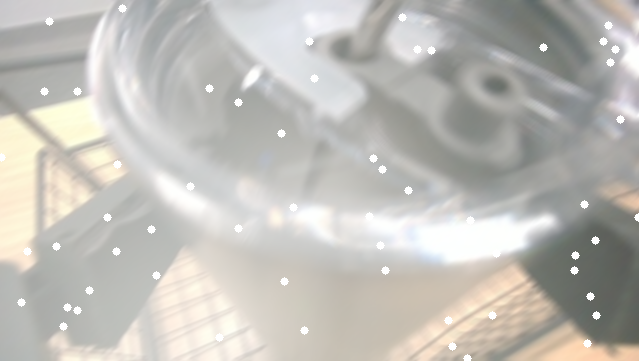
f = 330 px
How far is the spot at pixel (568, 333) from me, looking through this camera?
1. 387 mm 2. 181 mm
2. 181 mm
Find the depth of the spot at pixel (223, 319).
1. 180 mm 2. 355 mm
1. 180 mm
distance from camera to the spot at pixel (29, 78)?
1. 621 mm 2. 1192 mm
2. 1192 mm
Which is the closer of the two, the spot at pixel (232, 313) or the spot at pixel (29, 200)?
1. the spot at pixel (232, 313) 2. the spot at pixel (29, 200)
1. the spot at pixel (232, 313)
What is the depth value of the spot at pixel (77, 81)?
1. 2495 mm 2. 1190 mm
2. 1190 mm
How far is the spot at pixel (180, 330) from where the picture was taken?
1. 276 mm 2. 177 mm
2. 177 mm
